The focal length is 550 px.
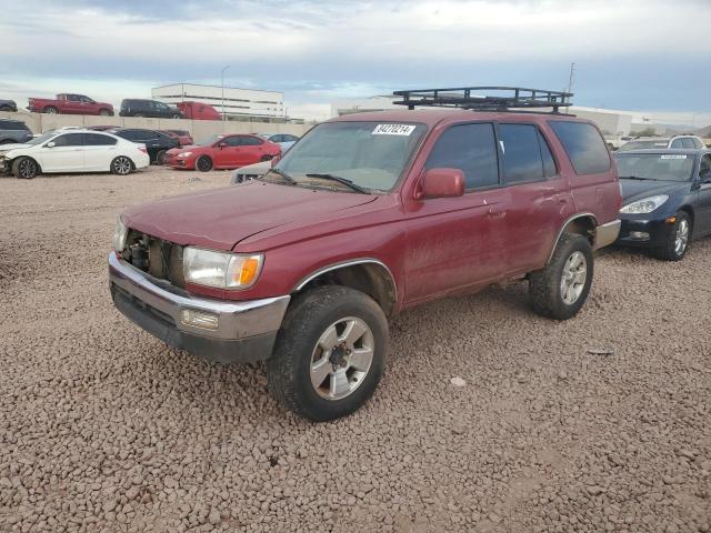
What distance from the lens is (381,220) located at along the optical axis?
3.42 metres

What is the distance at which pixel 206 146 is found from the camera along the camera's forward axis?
19.4 m

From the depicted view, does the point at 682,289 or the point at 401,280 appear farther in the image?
the point at 682,289

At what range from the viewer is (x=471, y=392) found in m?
3.83

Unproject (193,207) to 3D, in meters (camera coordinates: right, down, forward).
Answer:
(-1.04, -0.38, 3.54)

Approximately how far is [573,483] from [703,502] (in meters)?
0.61

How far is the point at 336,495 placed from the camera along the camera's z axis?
277cm

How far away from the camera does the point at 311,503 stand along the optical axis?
2.71 m

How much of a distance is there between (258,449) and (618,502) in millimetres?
1904

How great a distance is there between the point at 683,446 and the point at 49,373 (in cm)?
412

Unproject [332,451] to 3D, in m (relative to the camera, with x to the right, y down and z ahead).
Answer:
(-0.13, 1.05, 3.12)

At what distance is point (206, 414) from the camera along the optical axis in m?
3.43

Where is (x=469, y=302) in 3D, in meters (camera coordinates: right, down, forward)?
(1.16, 0.37, 5.61)

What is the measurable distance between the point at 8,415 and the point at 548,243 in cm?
420

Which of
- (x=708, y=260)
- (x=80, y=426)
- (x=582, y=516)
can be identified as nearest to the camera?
(x=582, y=516)

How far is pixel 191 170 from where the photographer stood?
19.7m

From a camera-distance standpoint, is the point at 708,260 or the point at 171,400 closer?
the point at 171,400

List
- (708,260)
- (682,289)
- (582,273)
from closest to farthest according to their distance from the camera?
1. (582,273)
2. (682,289)
3. (708,260)

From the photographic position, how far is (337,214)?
3.27 metres

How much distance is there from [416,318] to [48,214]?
7930mm

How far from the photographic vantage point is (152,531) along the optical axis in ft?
8.21

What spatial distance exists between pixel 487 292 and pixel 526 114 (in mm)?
1982

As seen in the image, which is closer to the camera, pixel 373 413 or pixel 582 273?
pixel 373 413
